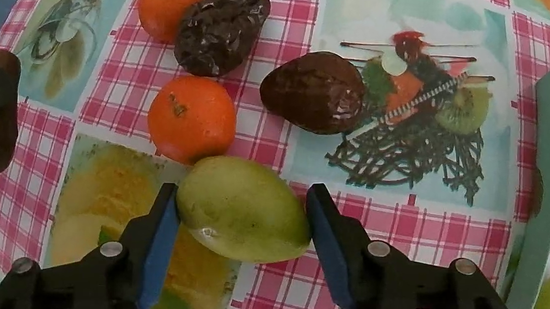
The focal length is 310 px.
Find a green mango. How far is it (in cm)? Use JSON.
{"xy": [243, 209], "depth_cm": 10.0}
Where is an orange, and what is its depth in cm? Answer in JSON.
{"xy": [191, 118], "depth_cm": 12.0}
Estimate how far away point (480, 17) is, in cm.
13.2
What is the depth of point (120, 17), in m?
0.19
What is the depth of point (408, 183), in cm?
12.1
